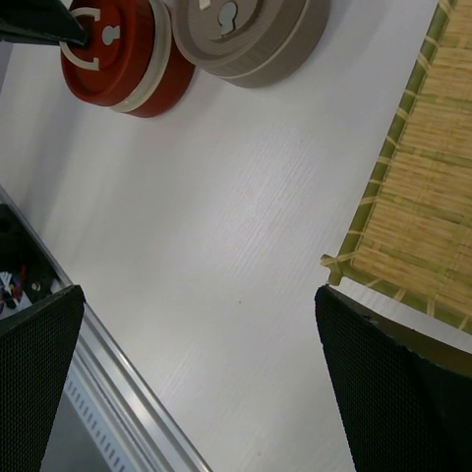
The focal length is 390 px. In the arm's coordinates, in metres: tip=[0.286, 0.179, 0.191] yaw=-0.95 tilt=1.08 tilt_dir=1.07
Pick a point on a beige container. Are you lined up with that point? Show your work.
Beige container: pixel (251, 43)
Spot straight below the gripper: (332, 276)
Gap right in the picture ≈ -0.043 m
Gap up in the picture ≈ 0.165 m
Picture right, in the arm's axes = (cos(yaw), sin(yaw)) = (cos(-0.95), sin(-0.95)) = (0.582, -0.813)
Picture up, in the arm's axes = (-sin(yaw), cos(yaw)) = (0.813, 0.582)
Move = gap right × picture right + gap up × picture up = -0.043 × (0.582, -0.813) + 0.165 × (0.813, 0.582) = (0.109, 0.131) m
Target = tip + move = (0.286, 0.179) + (0.109, 0.131) = (0.395, 0.310) m
Distance to move = √(0.109² + 0.131²) = 0.170 m
Lined up (within 0.02 m)? 0.170 ≥ 0.02, so no
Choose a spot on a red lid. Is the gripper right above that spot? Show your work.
Red lid: pixel (111, 66)
Spot straight below the gripper: (332, 276)
Gap right in the picture ≈ -0.187 m
Gap up in the picture ≈ 0.189 m
Picture right, in the arm's axes = (cos(yaw), sin(yaw)) = (cos(-0.95), sin(-0.95)) = (0.582, -0.813)
Picture up, in the arm's axes = (-sin(yaw), cos(yaw)) = (0.813, 0.582)
Move = gap right × picture right + gap up × picture up = -0.187 × (0.582, -0.813) + 0.189 × (0.813, 0.582) = (0.045, 0.262) m
Target = tip + move = (0.286, 0.179) + (0.045, 0.262) = (0.331, 0.441) m
Distance to move = √(0.045² + 0.262²) = 0.266 m
Lined up (within 0.02 m)? 0.266 ≥ 0.02, so no
